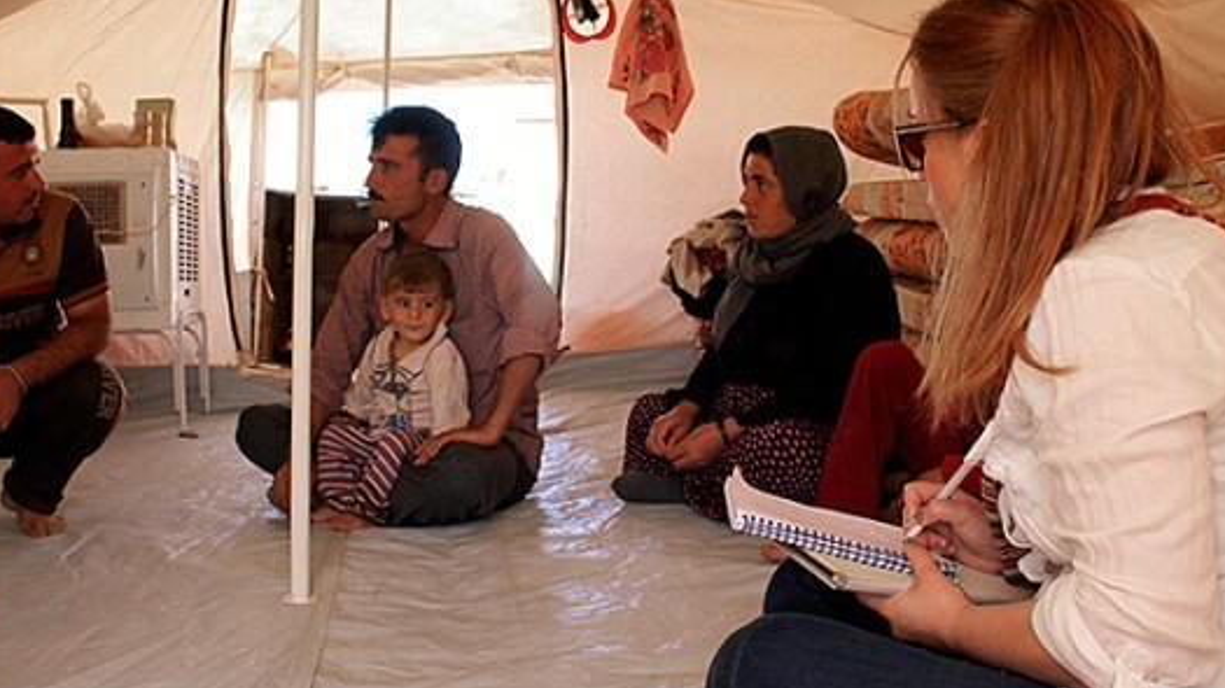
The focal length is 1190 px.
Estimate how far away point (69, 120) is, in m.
3.742
